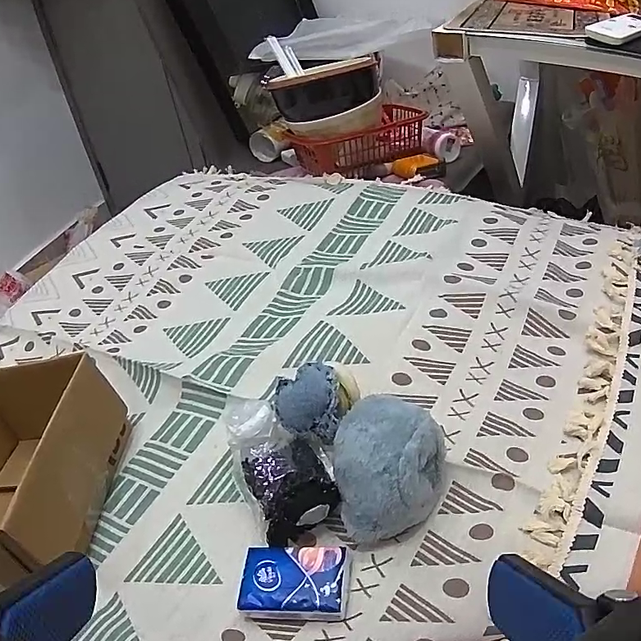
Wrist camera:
**Question:** For a loop over y counting up from 0 in top-left-origin pixel coordinates, which is reached first, the blue tissue pack or the fluffy blue-grey toy? Answer in JSON.
**Answer:** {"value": "the fluffy blue-grey toy"}

**Question:** A horizontal line sweeps up the photo from the bottom edge. Which of the fluffy blue-grey toy or the blue tissue pack does it touch first? Answer in JSON.
**Answer:** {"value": "the blue tissue pack"}

